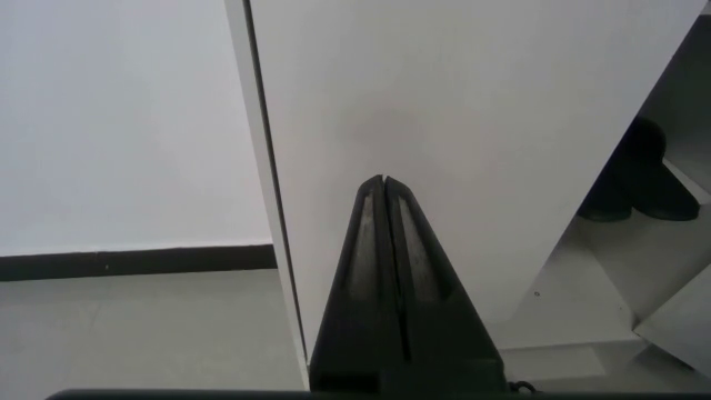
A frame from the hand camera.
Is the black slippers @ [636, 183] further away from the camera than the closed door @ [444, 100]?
Yes.
